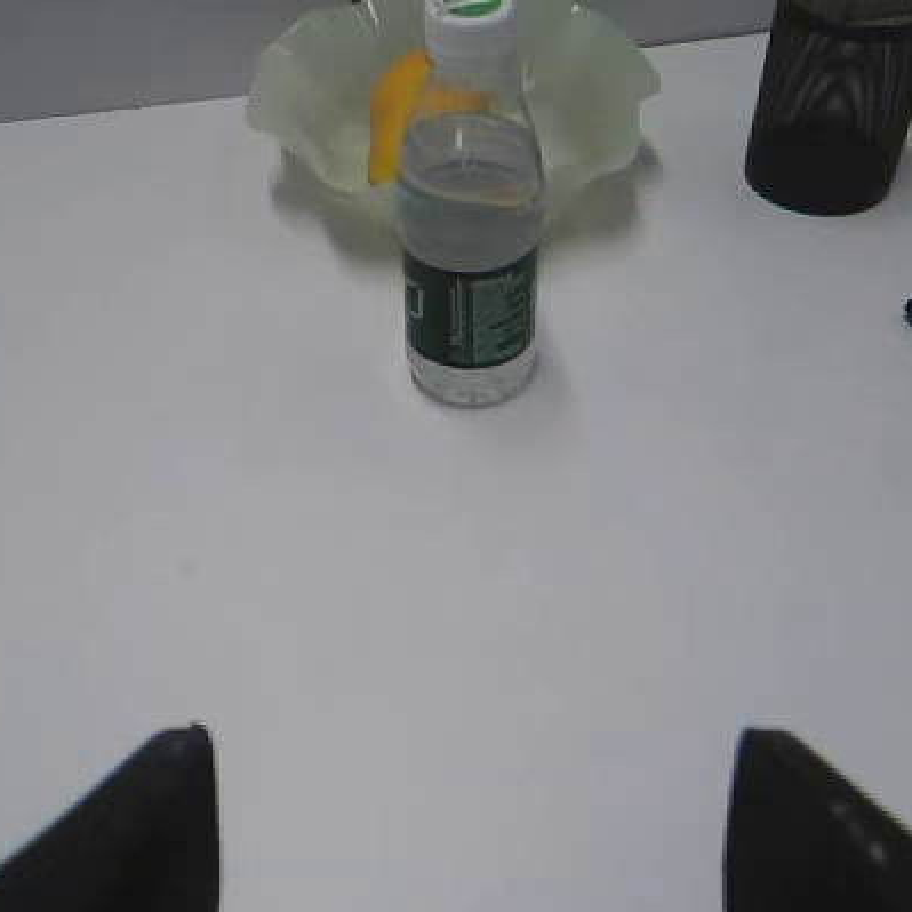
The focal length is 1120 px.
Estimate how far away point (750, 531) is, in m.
0.455
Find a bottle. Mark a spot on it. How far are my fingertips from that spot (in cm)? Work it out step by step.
Where the fingertips would meet: at (465, 804), depth ≈ 12.0 cm
Bottle: at (472, 181), depth ≈ 42.5 cm
Forward = object depth - fingertip depth = 42.5 - 12.0 = 30.5 cm
Right of the fingertips ≈ 0.8 cm
Down from the fingertips ≈ -15.5 cm
Total distance = √(forward² + right² + down²) = √(30.5² + 0.8² + (-15.5)²) = 34.2 cm
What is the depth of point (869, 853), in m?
0.090
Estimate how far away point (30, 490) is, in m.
0.477
